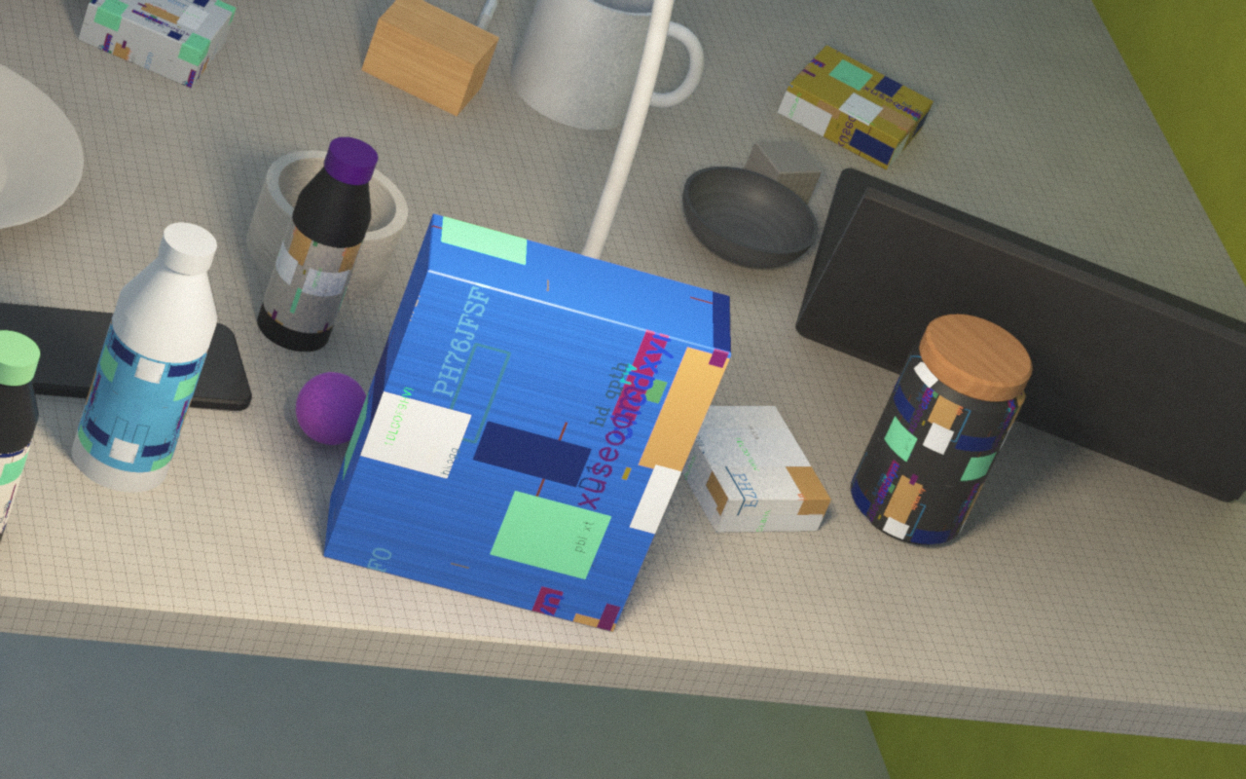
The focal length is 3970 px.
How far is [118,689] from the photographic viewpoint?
3061mm

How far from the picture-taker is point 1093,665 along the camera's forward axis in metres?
2.415

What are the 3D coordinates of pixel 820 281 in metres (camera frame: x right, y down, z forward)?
(0.126, -0.068, 2.527)

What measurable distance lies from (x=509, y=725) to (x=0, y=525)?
106.9 centimetres

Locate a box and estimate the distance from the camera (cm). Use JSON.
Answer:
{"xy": [527, 424], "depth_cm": 220.2}

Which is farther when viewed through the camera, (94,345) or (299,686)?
(299,686)

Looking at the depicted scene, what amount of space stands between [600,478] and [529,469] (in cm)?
4.0

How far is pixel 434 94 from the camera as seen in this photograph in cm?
266.9

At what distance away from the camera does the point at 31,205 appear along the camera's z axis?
240.5 cm

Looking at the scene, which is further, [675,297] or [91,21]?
[91,21]

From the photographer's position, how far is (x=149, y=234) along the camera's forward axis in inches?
96.52

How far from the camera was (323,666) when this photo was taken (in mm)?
3160

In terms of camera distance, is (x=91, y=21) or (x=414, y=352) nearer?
(x=414, y=352)

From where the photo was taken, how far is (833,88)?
9.217ft

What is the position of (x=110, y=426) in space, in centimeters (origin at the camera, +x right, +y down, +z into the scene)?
(-28.7, 2.0, 222.4)

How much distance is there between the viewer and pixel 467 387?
218.7cm

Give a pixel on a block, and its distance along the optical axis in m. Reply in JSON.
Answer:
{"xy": [430, 54], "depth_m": 2.654}

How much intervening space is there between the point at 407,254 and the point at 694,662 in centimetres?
37.7
